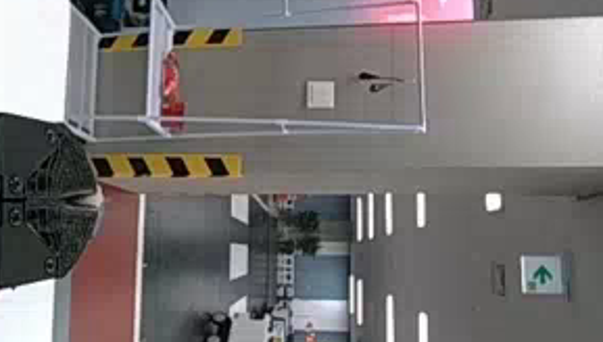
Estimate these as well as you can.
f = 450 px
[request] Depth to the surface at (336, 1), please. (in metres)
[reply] 2.1 m.
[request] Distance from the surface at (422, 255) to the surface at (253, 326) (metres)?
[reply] 2.7 m.
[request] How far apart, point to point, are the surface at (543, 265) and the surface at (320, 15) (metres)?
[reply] 2.0 m.
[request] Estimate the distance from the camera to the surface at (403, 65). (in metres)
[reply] 2.1 m.
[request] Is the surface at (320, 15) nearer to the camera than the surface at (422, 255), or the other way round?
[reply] The surface at (320, 15).
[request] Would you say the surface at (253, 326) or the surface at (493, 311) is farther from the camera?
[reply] The surface at (253, 326).
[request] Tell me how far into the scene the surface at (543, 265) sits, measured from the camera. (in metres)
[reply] 2.9 m.
